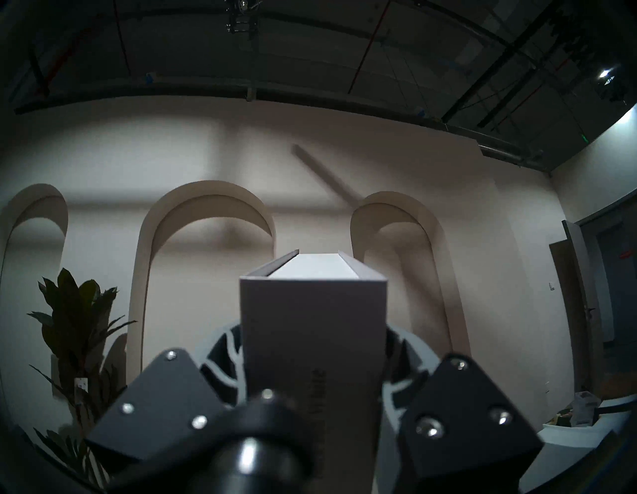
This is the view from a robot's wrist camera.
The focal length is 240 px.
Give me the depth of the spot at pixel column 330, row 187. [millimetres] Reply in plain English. The distance from the camera to the spot at pixel column 330, row 187 is 1704 millimetres.
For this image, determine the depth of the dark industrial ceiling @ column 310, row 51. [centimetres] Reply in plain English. The dark industrial ceiling @ column 310, row 51 appears at a camera distance of 305.6 centimetres.
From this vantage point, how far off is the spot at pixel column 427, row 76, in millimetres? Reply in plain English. In camera coordinates, the spot at pixel column 427, row 76 has a depth of 3494 millimetres.
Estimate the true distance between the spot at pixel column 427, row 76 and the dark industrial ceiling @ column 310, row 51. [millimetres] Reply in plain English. Measured point to point, the spot at pixel column 427, row 76 and the dark industrial ceiling @ column 310, row 51 are 1930 millimetres apart.
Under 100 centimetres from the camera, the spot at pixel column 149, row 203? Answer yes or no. no
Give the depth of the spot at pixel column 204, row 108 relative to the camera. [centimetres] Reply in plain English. The distance from the camera to the spot at pixel column 204, row 108 is 170.2 centimetres.
